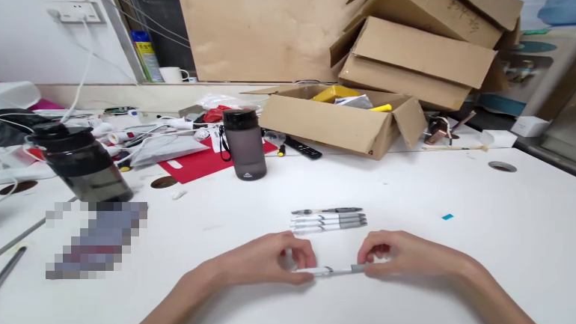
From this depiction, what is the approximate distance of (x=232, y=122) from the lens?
0.49 meters

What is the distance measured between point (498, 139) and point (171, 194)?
0.97 m

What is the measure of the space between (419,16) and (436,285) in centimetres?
89.2

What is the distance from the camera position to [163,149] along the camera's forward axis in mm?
705

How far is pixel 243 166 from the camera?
0.59m

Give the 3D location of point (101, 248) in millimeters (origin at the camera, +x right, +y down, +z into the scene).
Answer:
(-307, 188, 481)

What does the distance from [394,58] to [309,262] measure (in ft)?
2.56

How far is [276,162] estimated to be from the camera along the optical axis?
0.69 metres

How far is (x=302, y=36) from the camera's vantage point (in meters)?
0.99

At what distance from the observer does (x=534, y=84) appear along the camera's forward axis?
711 mm

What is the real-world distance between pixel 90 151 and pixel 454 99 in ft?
3.25

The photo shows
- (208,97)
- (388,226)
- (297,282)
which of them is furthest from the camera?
(208,97)

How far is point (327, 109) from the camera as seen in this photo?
0.64 m

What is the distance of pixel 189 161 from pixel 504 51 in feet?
4.29

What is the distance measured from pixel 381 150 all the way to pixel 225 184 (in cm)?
42.5

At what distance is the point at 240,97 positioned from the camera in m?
1.05

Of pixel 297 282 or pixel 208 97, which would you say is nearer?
pixel 297 282

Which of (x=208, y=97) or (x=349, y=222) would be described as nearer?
(x=349, y=222)

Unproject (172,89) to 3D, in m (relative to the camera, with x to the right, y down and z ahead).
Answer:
(-0.542, -0.462, 1.168)

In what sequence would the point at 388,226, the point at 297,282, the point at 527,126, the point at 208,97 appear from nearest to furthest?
the point at 297,282 → the point at 388,226 → the point at 527,126 → the point at 208,97

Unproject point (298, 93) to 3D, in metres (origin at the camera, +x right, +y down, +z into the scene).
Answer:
(0.042, -0.335, 0.841)

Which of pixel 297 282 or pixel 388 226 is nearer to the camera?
pixel 297 282

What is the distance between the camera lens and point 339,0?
87.3cm
